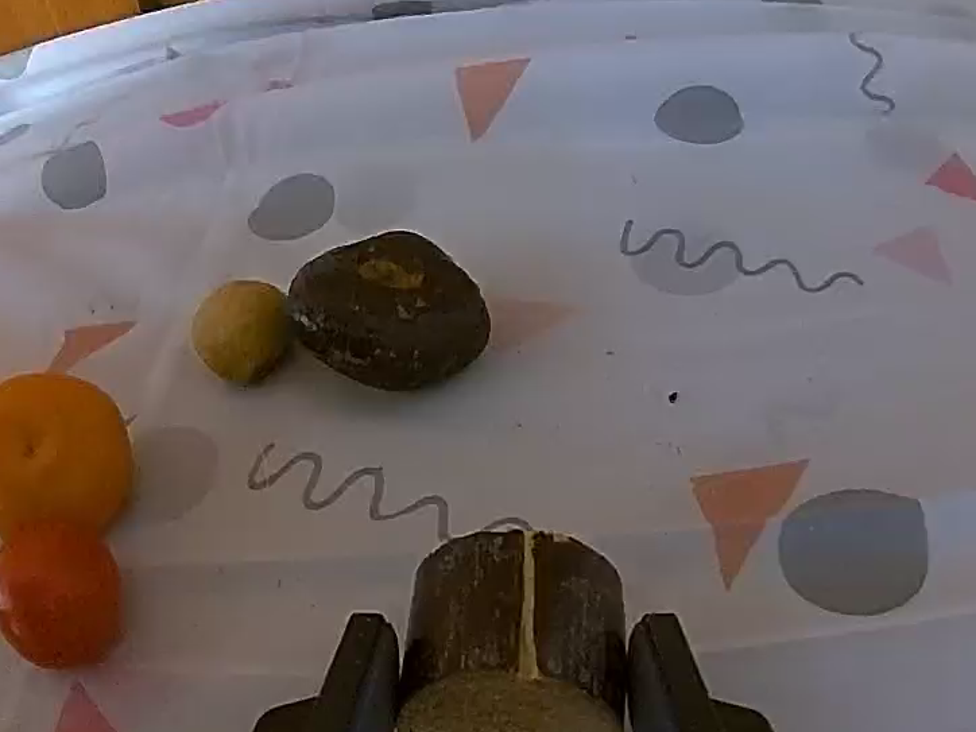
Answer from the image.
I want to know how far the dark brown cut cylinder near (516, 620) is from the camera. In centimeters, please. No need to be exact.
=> The distance from the camera to the dark brown cut cylinder near (516, 620) is 11cm.
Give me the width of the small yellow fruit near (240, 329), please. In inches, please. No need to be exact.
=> The span of the small yellow fruit near (240, 329) from edge to edge is 1in.
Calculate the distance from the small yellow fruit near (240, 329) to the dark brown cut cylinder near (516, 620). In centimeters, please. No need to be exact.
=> A string stretched from the small yellow fruit near (240, 329) to the dark brown cut cylinder near (516, 620) would measure 12cm.
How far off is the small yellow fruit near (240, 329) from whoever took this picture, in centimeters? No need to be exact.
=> Seen from the camera, the small yellow fruit near (240, 329) lies at a depth of 20cm.
